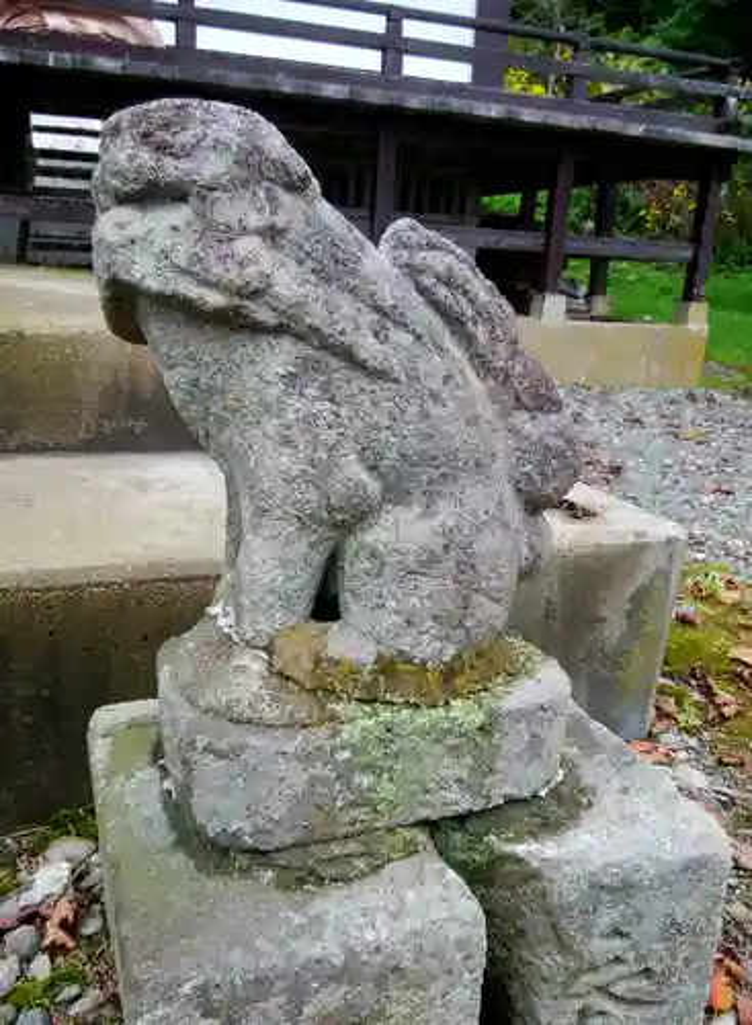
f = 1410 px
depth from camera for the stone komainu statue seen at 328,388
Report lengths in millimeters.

The stone komainu statue seen at 328,388 sits about 1519 mm away.

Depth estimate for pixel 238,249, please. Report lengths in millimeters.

1446 mm, roughly.

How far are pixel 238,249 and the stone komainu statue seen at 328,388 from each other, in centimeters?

Looks like 17.9 cm.

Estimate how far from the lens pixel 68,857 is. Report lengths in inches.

It's roughly 83.3 in from the lens.

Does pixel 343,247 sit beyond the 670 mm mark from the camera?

Yes.

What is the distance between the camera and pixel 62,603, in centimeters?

Pixel 62,603 sits about 208.0 cm away.

